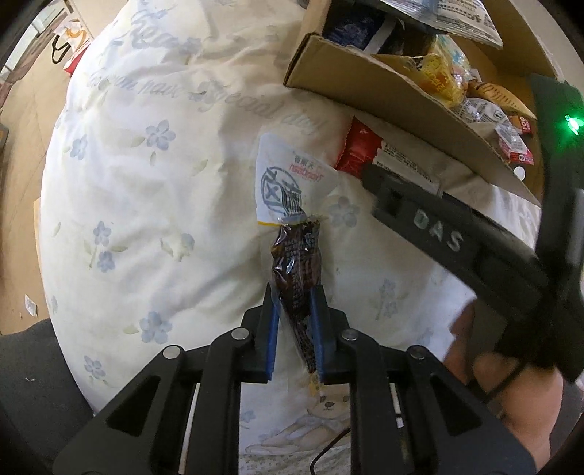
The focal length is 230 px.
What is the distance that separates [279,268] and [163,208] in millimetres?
81

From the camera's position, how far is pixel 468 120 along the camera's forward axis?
0.396 ft

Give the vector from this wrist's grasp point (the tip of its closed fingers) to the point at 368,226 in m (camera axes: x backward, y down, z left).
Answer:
(-0.023, -0.040, -0.053)

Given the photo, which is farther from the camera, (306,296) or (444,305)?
(444,305)

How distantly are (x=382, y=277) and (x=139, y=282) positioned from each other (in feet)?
0.551

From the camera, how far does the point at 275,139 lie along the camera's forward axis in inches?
5.13

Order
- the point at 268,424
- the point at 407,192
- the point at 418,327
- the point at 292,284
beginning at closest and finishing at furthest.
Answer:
the point at 407,192 < the point at 292,284 < the point at 268,424 < the point at 418,327

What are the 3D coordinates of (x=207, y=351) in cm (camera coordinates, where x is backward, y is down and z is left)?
(-6.7, 4.1, 3.0)

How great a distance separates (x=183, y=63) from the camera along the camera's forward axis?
0.120m

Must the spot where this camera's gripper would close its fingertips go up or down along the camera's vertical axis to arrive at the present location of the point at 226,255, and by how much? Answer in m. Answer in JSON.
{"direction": "up", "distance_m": 0.022}

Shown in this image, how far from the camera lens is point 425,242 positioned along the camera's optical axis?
75mm

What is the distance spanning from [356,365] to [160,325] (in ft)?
0.392

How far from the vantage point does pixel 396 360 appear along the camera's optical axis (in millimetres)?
65

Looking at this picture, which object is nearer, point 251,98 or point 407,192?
point 407,192

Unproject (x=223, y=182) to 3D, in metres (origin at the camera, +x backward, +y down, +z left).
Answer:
(-0.127, -0.031, 0.042)

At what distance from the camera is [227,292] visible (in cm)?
12.8

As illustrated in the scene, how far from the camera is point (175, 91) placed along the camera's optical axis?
118 mm

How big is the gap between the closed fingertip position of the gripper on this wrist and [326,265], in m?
0.030

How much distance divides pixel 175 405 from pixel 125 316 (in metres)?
0.101

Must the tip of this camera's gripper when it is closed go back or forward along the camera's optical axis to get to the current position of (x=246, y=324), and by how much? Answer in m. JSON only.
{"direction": "back", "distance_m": 0.043}

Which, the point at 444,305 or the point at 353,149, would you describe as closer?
the point at 353,149

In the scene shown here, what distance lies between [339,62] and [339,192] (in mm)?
86

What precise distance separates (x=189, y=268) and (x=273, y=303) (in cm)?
6.1

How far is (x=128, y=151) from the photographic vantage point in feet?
0.368

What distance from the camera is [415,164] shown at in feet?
0.542

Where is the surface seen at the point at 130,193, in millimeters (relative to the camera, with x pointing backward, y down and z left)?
(-114, -26, 103)

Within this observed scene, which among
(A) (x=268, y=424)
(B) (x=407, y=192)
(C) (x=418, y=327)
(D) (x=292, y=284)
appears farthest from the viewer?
(C) (x=418, y=327)
